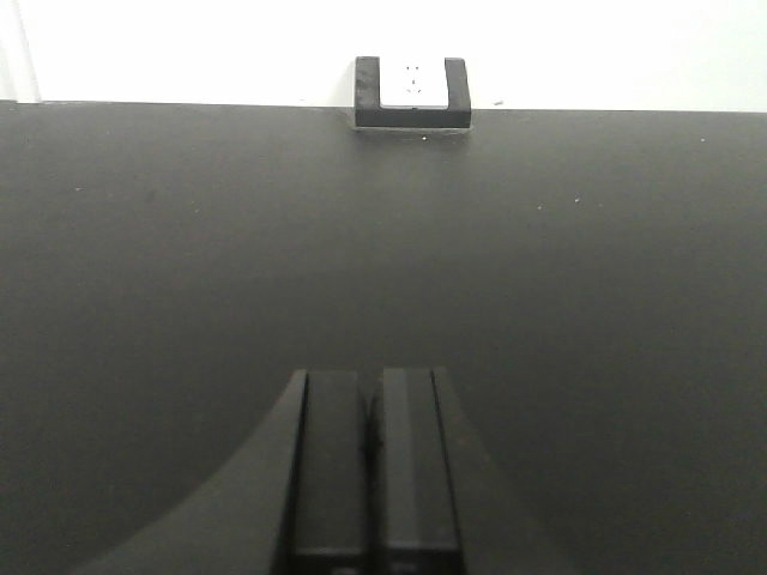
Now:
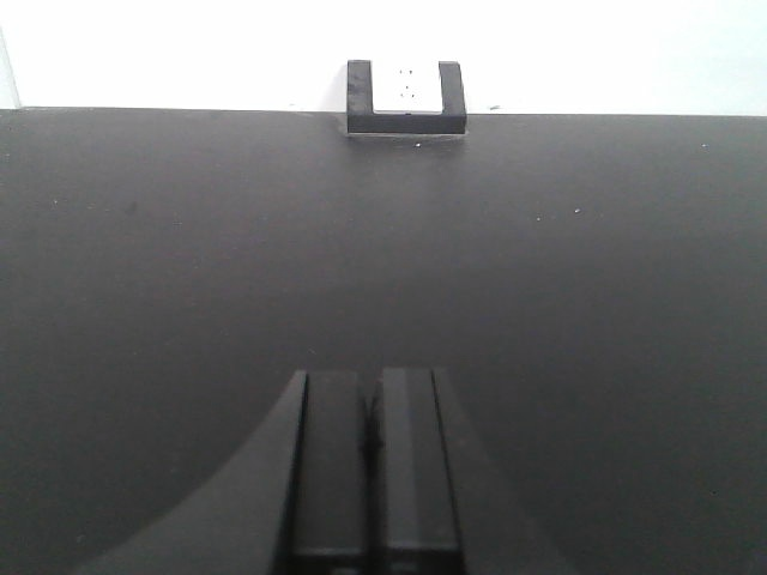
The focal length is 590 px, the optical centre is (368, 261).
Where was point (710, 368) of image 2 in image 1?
[699, 343]
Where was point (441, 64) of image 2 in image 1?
[447, 60]
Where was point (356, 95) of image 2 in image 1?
[364, 90]
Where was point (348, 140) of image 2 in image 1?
[356, 134]
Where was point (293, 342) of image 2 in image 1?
[306, 317]
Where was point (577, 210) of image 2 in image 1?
[577, 199]
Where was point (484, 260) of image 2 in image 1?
[487, 245]
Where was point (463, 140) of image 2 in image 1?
[468, 134]
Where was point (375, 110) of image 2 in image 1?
[382, 105]
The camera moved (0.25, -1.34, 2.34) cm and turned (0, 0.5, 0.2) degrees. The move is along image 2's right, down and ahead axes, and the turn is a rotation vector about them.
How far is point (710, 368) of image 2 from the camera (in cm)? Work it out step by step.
Same point in image 1: (699, 343)
Lens distortion: small
Without the rotation = (699, 343) rotated by (0, -0.5, -0.2) degrees = (693, 341)
Parallax in y = 341 - 368 = -27 px
Pixels from centre = 341 - 261 = 80 px
Depth = (focal length * move down - pixels from centre * move ahead) / parallax = (590 * (-1.34) - 80 * 2.34) / (-27) = (-790.6 - 187.2) / (-27) = -977.8 / (-27) = 36.2 cm
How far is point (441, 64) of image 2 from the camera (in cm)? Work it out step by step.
Same point in image 1: (447, 60)
Lens distortion: small
Without the rotation = (447, 60) rotated by (0, -0.5, -0.2) degrees = (441, 60)
Parallax in y = 60 - 64 = -4 px, too small to triangulate
Depth: about 75.9 cm
